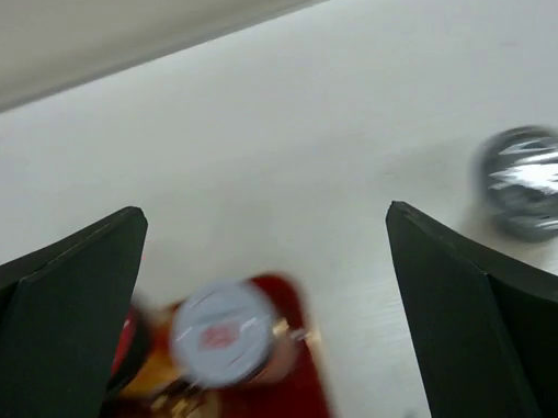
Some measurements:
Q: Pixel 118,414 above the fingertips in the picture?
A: no
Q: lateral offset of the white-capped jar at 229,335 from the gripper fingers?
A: left: 25 mm
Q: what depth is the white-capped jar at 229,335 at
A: 258 mm
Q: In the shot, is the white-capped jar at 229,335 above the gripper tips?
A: no
